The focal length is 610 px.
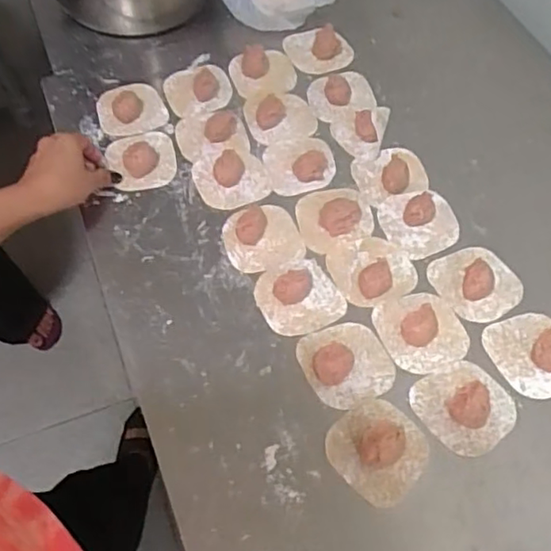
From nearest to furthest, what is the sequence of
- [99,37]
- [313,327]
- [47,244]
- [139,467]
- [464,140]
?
1. [313,327]
2. [464,140]
3. [99,37]
4. [139,467]
5. [47,244]

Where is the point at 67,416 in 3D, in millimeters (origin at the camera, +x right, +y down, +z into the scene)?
(-455, 309, 1310)

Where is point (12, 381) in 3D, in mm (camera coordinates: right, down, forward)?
(-580, 234, 1313)

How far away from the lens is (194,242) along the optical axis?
0.62 m

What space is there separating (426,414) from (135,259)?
0.32m

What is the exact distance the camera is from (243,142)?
69.0cm

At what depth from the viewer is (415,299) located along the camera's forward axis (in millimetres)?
600

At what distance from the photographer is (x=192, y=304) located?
0.59 metres

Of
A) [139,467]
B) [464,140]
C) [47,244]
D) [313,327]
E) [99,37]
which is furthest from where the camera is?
[47,244]

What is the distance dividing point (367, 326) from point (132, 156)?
1.025 ft

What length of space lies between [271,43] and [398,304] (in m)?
0.38

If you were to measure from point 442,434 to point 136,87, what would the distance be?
51.2 cm

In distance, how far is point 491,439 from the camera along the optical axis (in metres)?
0.53

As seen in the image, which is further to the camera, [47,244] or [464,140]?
[47,244]

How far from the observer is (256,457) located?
0.52 m

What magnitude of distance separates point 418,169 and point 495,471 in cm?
32.6

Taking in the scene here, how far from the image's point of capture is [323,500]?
1.649ft

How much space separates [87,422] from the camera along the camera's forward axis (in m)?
1.31

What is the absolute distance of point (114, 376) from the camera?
4.559 feet

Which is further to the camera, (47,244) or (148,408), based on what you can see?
(47,244)

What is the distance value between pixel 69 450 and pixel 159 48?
88.0cm

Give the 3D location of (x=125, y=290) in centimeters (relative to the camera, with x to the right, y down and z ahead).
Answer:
(-14.9, 1.5, 59.9)

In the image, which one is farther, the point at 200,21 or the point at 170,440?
the point at 200,21
